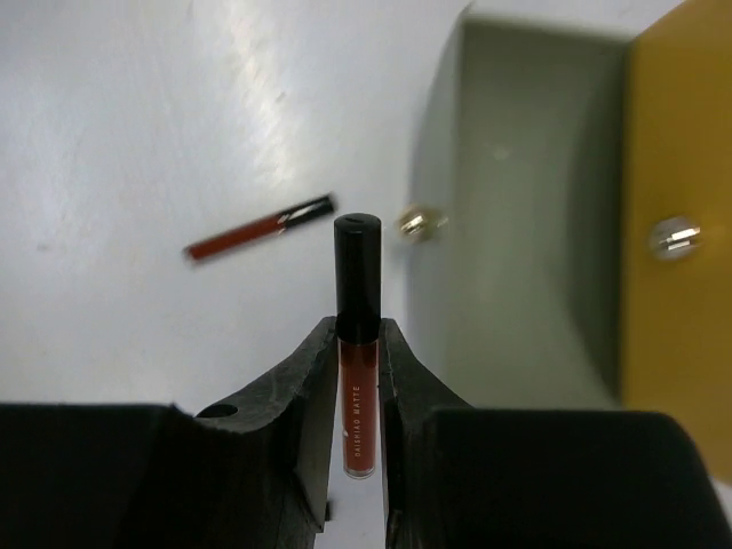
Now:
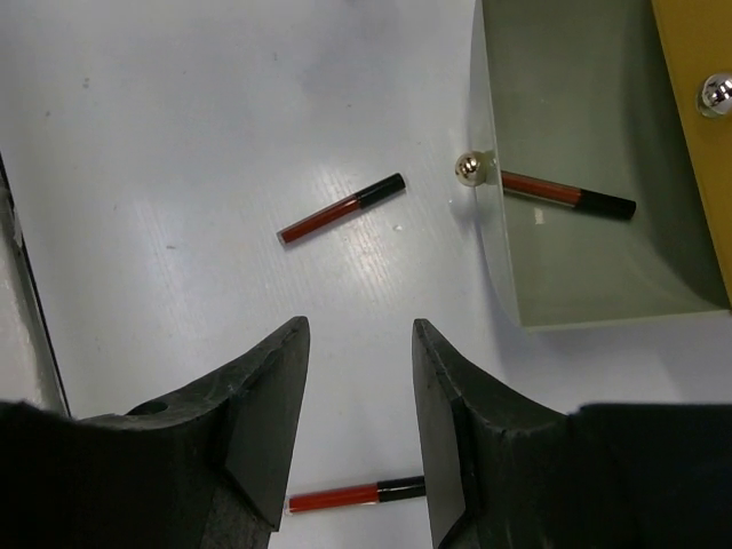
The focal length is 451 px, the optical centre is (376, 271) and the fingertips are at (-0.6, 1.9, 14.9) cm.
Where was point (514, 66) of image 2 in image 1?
[475, 110]
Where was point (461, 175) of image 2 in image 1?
[402, 230]
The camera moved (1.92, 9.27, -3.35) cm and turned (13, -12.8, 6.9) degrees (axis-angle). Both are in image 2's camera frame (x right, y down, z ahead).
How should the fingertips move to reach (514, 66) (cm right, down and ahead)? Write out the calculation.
Same point in image 1: (475, 110)
Lens distortion: small
Corrected for the turn = (475, 110) rotated by (-13, 12.8, -6.9) degrees = (564, 195)
Disparity in y = 195 - 66 = 129 px
Pixels from centre = 195 - 271 = -76 px
Depth = (focal length * move down - pixels from centre * move ahead) / disparity = (451 * 9.27 - (-76) * (-3.35)) / 129 = (4180.77 - 254.6) / 129 = 3926.17 / 129 = 30.4 cm
Right of the camera = (x - centre x) * depth / focal length = (514 - 376) * 30.4 / 451 = 9.3 cm
Down from the camera = (y - centre y) * depth / focal length = (66 - 271) * 30.4 / 451 = -13.8 cm
From the fingertips = (right, down, depth) - fingertips = (9.3, -13.8, 30.4) - (-0.6, 1.9, 14.9) = (9.9, -15.7, 15.5) cm
Would closing now pinch that exact spot? no
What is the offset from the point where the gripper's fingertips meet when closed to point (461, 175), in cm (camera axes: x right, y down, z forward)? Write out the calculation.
Same point in image 1: (402, 230)
Lens distortion: small
Corrected for the turn = (402, 230) rotated by (-13, 12.8, -6.9) degrees = (508, 324)
Disparity in y = 324 - 175 = 149 px
Pixels from centre = 324 - 271 = 53 px
Depth = (focal length * move down - pixels from centre * move ahead) / disparity = (451 * 9.27 - 53 * (-3.35)) / 149 = (4180.77 - (-177.55)) / 149 = 4358.32 / 149 = 29.3 cm
Right of the camera = (x - centre x) * depth / focal length = (461 - 376) * 29.3 / 451 = 5.5 cm
Down from the camera = (y - centre y) * depth / focal length = (175 - 271) * 29.3 / 451 = -6.2 cm
From the fingertips = (right, down, depth) - fingertips = (5.5, -6.2, 29.3) - (-0.6, 1.9, 14.9) = (6.1, -8.1, 14.4) cm
Would closing now pinch that exact spot? no
